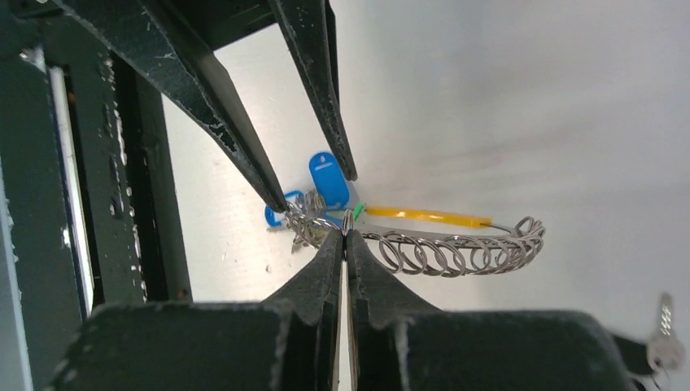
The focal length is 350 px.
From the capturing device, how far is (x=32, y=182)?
30.6 centimetres

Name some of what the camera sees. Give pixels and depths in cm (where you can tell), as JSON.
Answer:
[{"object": "blue tags", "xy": [329, 183], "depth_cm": 26.1}, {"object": "keyring", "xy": [456, 254]}]

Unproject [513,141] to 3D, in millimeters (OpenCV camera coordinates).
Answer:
(122, -40, 257)

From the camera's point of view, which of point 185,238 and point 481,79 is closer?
point 481,79

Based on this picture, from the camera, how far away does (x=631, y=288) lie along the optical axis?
24.6cm

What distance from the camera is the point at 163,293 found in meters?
0.307

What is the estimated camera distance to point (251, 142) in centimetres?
13.0

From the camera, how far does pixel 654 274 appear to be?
24.4cm

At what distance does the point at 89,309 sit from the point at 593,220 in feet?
1.351

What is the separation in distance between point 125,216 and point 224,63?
155 millimetres

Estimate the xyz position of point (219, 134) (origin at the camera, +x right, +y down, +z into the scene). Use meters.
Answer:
(-0.044, -0.021, 0.118)

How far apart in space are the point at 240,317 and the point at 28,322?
40.2 cm

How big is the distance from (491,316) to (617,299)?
286 mm

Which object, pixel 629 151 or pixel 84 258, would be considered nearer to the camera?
pixel 629 151

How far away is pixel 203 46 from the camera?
0.133 m

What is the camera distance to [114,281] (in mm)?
299

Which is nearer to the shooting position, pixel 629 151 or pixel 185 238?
pixel 629 151

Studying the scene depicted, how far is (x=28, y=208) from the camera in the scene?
1.007 feet
